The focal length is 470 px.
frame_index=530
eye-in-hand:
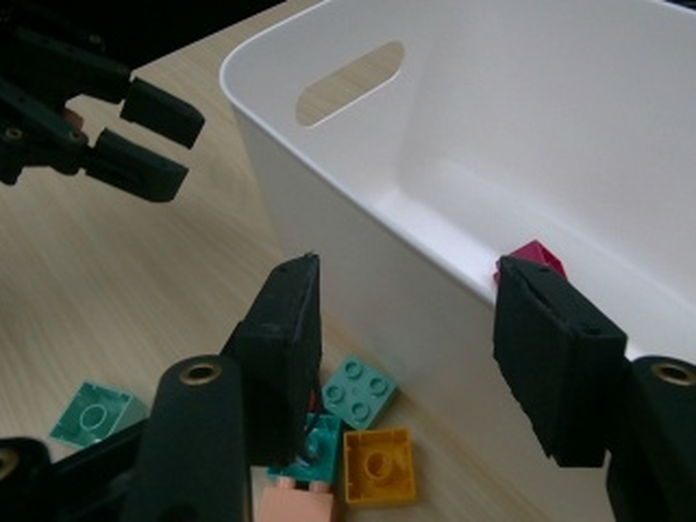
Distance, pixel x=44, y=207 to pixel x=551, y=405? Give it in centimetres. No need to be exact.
40
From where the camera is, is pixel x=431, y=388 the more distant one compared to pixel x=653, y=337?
No
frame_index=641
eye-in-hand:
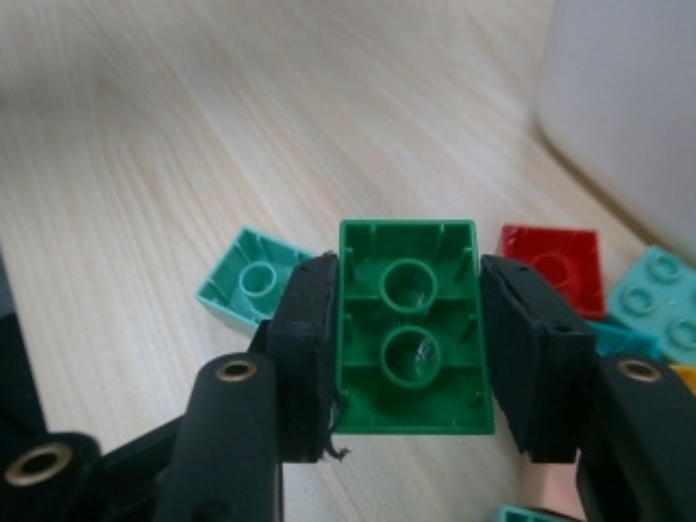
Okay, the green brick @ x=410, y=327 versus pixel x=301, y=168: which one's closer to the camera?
green brick @ x=410, y=327
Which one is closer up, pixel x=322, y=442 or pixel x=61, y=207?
pixel x=322, y=442
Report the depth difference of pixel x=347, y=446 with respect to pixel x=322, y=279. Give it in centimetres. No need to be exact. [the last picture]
6
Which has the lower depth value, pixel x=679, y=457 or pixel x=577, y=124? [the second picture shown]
pixel x=679, y=457
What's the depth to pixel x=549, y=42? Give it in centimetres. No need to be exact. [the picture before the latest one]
26
